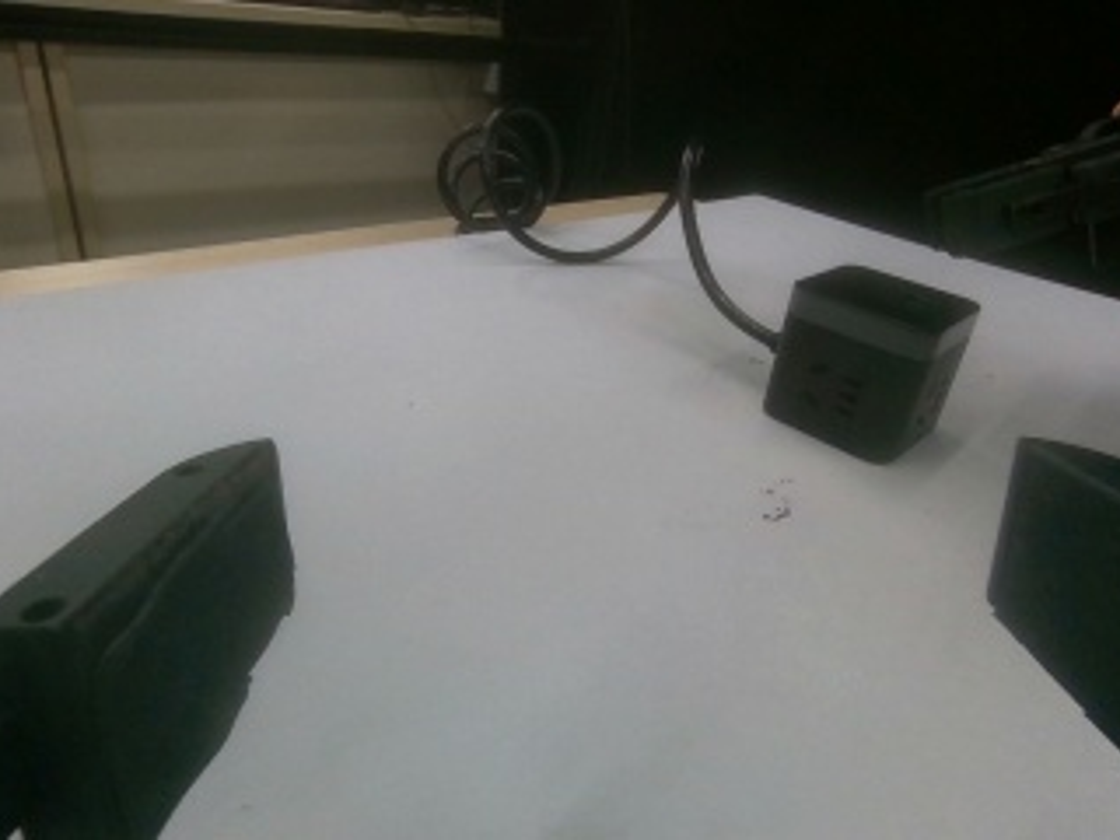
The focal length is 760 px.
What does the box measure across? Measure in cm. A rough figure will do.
~7 centimetres
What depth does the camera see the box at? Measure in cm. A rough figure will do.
~28 centimetres
